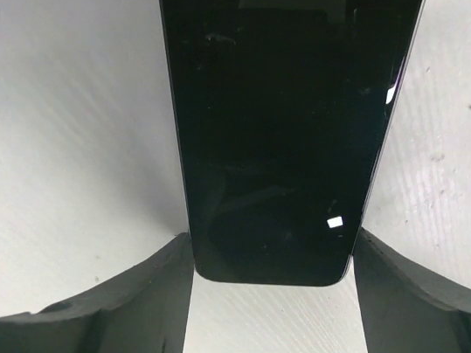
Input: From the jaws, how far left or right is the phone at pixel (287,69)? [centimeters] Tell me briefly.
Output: Estimate: 0.4 centimeters right.
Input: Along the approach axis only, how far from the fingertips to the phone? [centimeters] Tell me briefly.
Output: Close to 1.1 centimeters.
